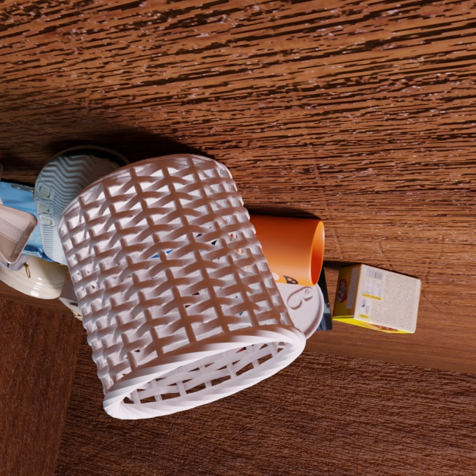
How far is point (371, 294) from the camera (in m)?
0.965
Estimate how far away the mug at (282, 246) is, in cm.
80.6
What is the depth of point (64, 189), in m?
0.719
